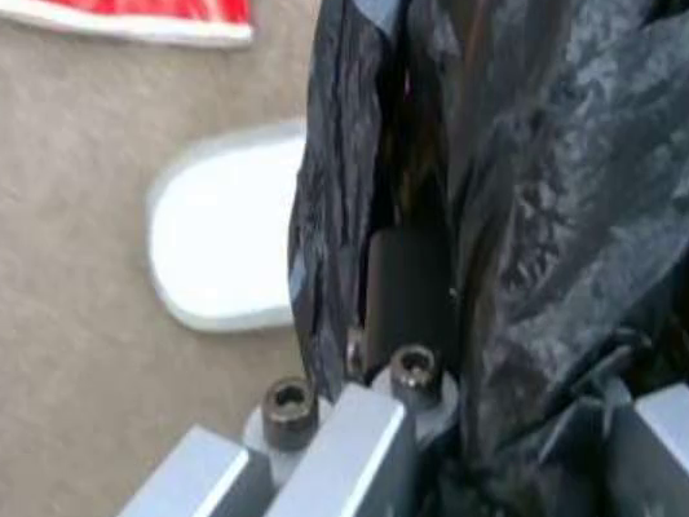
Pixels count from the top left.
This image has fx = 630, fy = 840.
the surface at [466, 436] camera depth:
10.2 cm
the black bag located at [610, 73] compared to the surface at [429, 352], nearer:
the black bag located at [610, 73]
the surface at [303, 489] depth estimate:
8.8 cm
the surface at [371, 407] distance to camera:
10.0 cm
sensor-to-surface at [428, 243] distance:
12.8 cm
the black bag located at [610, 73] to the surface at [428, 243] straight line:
4.8 cm
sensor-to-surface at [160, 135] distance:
40.9 cm
